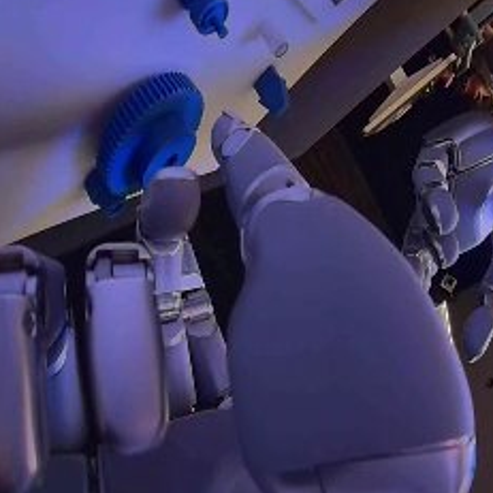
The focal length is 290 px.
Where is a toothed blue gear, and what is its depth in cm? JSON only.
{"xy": [154, 126], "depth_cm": 12.4}
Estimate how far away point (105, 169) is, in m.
0.12
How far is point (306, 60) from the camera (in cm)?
20.6
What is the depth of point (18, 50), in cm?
6.1
